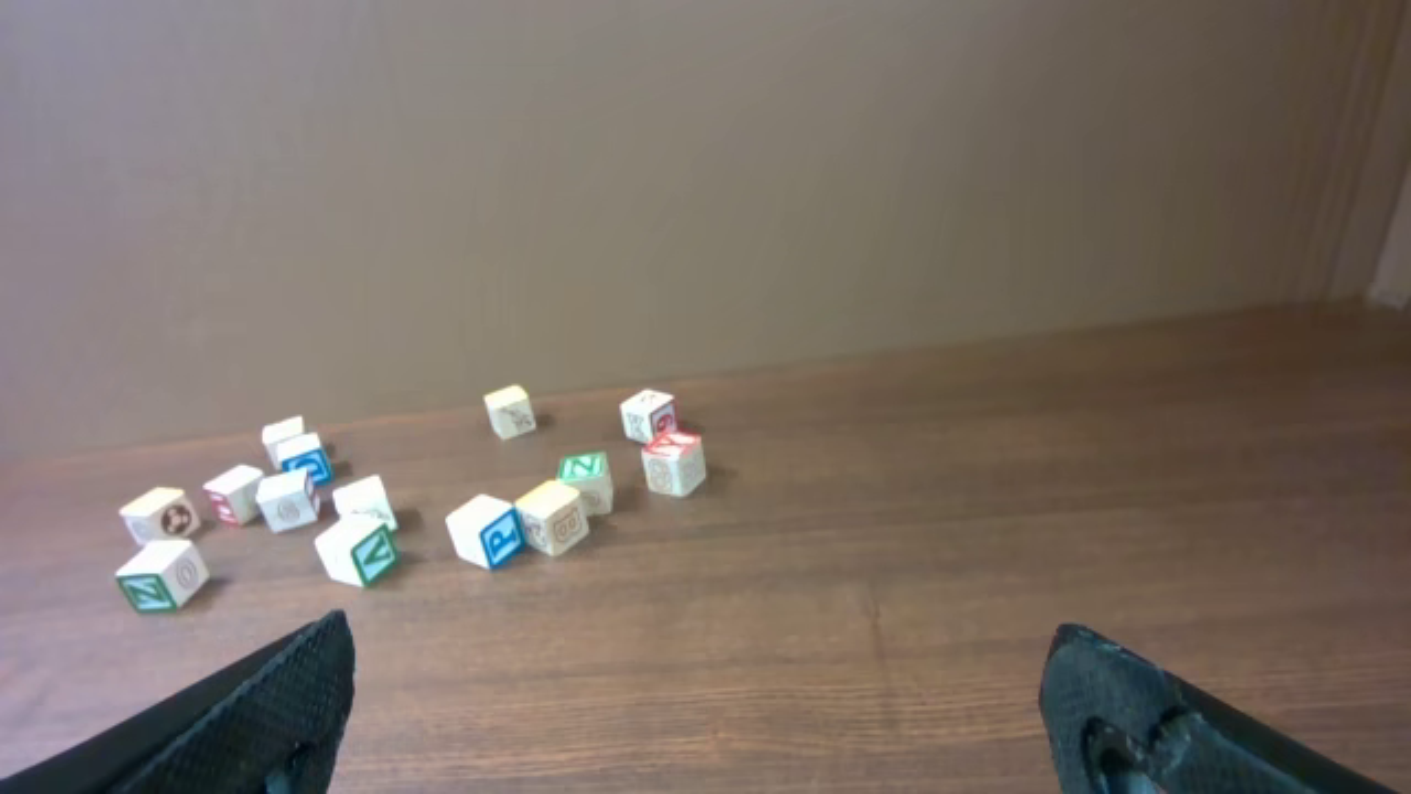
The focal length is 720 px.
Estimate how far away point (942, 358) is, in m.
0.602
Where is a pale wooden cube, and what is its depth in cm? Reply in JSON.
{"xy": [552, 506], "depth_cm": 42.7}
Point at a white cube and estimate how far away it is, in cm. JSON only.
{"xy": [164, 574], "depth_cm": 42.1}
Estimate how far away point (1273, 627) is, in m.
0.310
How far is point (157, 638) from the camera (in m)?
0.409
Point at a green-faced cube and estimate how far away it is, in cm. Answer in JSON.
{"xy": [585, 473], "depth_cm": 45.5}
